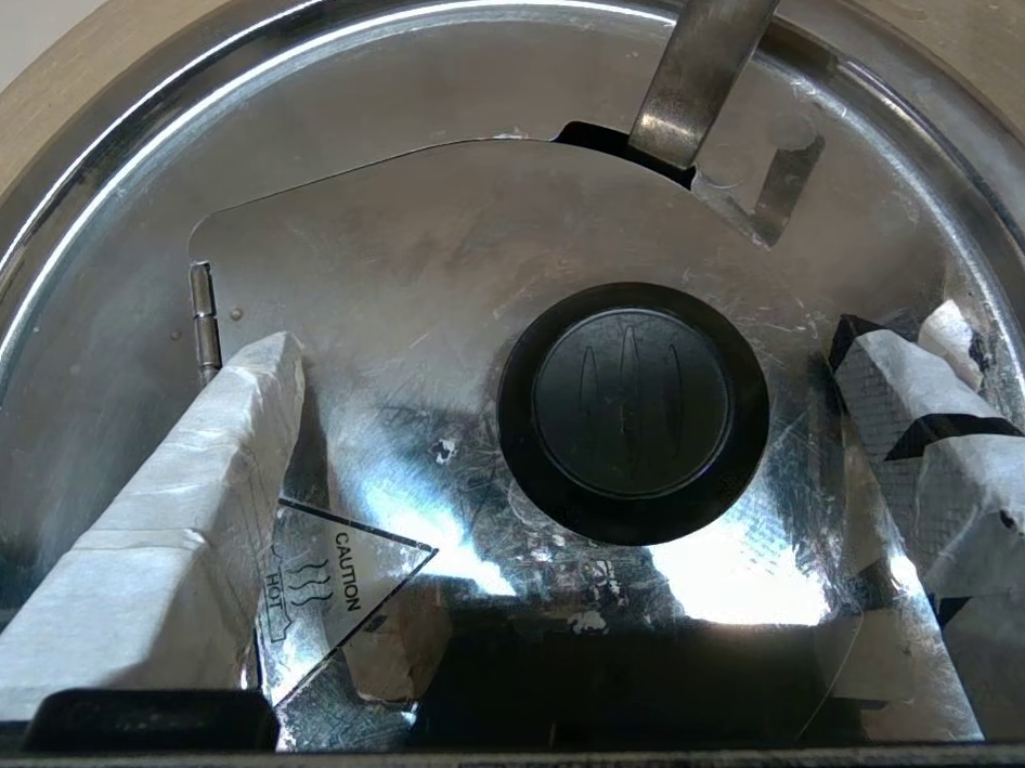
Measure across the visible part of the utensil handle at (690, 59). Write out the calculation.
Real span ≈ 1.4 cm
Endpoints: (665, 48), (735, 81)
Apparent span = √((735 - 665)² + (81 - 48)²) = 77 px
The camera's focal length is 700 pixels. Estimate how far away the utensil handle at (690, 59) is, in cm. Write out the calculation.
Distance from the camera = focal length × real span / apparent span = 700 × 1.4 / 77 = 12.7 cm
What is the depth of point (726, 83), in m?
0.13
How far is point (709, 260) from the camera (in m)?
0.14
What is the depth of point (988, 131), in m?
0.13
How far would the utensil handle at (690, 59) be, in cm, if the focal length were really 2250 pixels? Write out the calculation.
Distance from the camera = focal length × real span / apparent span = 2250 × 1.4 / 77 = 40.9 cm
